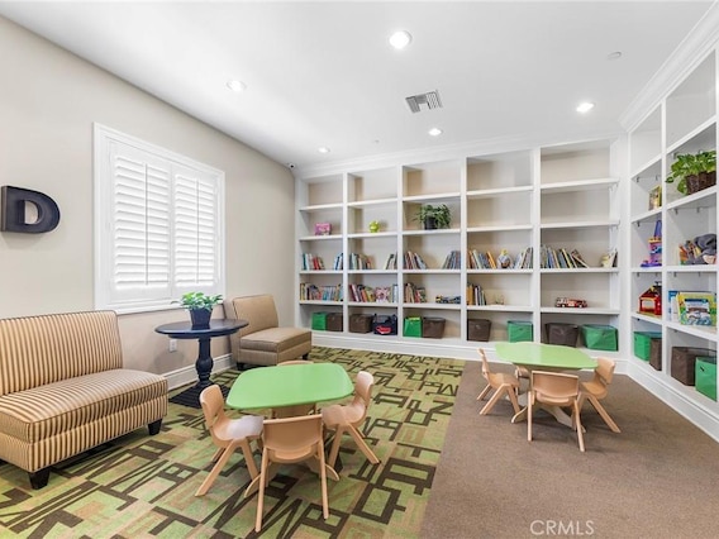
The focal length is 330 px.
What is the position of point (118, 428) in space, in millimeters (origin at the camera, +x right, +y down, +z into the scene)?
(-1635, 1083, 2341)

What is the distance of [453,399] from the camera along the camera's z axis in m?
3.18

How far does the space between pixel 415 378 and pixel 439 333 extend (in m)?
1.16

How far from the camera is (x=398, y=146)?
463 centimetres

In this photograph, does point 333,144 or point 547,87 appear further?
point 333,144

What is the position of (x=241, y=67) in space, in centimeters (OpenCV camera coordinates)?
(-101, -174, 290)

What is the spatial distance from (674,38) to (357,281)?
4.43 meters

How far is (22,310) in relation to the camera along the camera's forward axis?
2529 millimetres

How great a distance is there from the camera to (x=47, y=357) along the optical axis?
7.97 ft

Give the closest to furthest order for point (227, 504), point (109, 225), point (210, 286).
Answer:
point (227, 504) < point (109, 225) < point (210, 286)

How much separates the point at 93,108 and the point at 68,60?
1.17 ft

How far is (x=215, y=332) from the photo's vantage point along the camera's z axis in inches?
123

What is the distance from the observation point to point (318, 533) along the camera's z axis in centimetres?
163

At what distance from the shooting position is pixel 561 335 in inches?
160

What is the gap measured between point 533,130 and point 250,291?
4.28 m

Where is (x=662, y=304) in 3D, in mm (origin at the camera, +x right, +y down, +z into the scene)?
(2944, 337, 3068)

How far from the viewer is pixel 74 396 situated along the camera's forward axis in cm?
219

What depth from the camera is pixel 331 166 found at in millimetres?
5376

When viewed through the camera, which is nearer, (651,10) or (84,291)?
(651,10)

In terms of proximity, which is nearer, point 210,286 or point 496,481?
point 496,481

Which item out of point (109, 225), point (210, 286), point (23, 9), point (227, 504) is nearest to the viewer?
point (227, 504)

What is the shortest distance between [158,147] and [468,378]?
414cm

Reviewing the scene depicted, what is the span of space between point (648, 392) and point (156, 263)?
16.9 ft
